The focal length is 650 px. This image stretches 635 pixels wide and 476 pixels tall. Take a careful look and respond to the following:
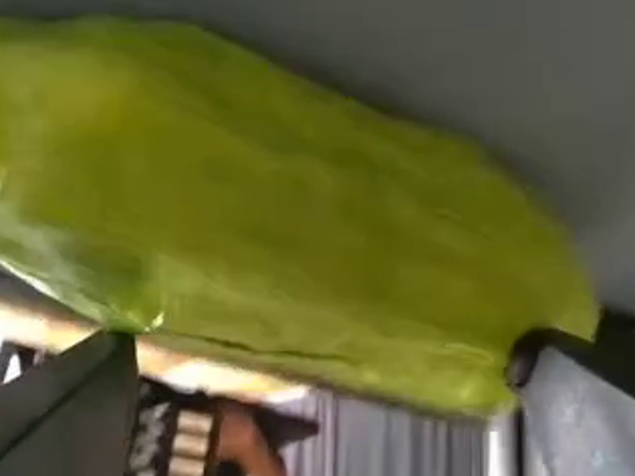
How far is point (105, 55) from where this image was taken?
80 millimetres

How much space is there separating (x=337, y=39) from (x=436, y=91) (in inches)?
0.66

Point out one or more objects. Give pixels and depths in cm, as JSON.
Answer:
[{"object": "cucumber", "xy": [230, 210], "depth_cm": 8.5}]

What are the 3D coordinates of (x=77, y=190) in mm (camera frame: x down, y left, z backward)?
(-6, 30, -80)

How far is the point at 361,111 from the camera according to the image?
0.094 m

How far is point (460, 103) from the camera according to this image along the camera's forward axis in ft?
0.309

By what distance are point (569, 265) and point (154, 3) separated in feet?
0.249

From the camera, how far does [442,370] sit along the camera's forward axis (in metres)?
0.105

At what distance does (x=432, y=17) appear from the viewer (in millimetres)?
80

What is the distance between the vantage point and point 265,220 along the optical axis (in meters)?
0.087

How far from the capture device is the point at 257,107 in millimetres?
87

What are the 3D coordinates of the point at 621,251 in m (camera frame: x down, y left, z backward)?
(0.003, -0.058, -0.130)

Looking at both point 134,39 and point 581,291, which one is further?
point 581,291

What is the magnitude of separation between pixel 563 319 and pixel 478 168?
2.9cm

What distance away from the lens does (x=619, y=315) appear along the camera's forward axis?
0.523 ft

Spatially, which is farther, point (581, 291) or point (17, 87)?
point (581, 291)

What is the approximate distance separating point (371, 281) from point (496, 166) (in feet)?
0.096
